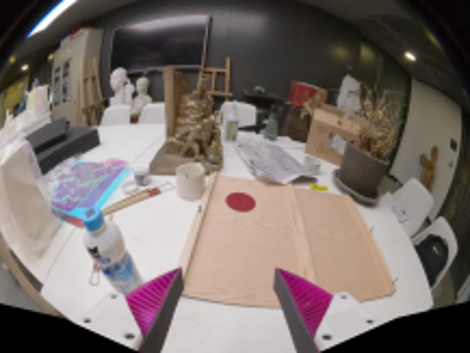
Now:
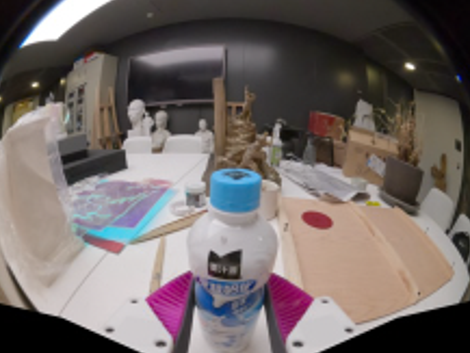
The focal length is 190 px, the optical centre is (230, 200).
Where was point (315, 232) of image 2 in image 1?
[231, 214]
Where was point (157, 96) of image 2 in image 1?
[139, 63]
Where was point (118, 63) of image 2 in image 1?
[102, 35]
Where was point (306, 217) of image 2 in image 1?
[230, 198]
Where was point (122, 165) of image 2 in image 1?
[96, 142]
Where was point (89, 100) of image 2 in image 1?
[74, 73]
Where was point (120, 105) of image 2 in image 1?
[103, 73]
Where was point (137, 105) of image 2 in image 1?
[119, 72]
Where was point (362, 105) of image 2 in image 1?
[349, 81]
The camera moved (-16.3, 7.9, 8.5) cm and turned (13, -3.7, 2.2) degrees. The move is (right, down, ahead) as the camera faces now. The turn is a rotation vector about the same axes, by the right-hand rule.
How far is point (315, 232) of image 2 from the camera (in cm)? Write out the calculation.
Same point in image 1: (231, 214)
Lens distortion: too large to triangulate
Estimated depth ≈ 41.4 cm
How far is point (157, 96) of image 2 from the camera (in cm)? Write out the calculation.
Same point in image 1: (139, 63)
Lens distortion: too large to triangulate
Estimated depth ≈ 222.9 cm
